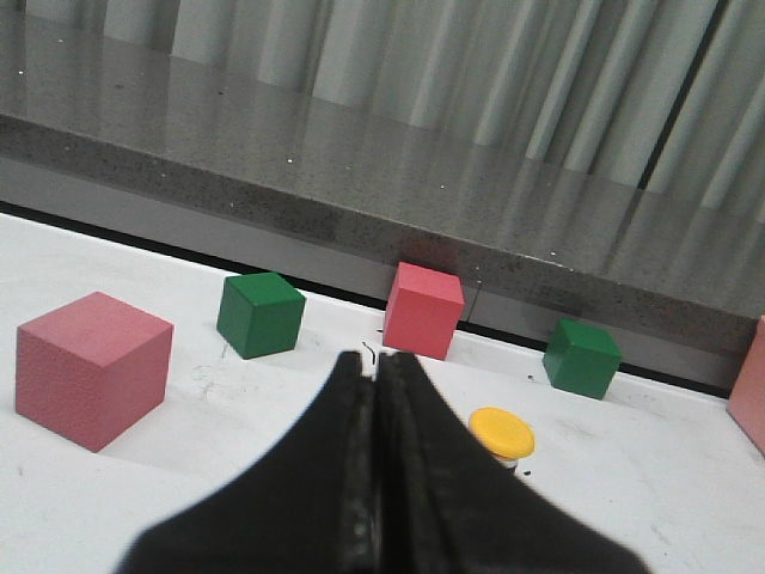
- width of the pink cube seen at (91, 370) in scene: 9.4 centimetres
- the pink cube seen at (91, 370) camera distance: 31.7 centimetres
